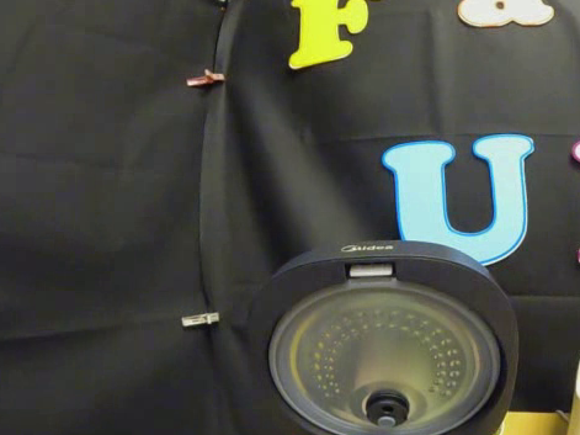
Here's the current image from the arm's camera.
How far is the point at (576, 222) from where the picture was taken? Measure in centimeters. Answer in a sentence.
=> From the lens, the point at (576, 222) is about 63.8 centimeters away.
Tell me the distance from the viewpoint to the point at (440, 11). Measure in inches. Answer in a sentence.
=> The point at (440, 11) appears at a camera distance of 31.9 inches.
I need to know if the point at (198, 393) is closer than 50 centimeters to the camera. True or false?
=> false
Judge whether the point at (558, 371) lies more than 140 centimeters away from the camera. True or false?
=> false
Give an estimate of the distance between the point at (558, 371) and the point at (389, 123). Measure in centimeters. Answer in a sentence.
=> The Euclidean distance from the point at (558, 371) to the point at (389, 123) measures 73.1 centimeters.
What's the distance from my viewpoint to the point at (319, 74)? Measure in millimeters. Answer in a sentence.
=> Measured from the camera, the point at (319, 74) is 961 millimeters away.
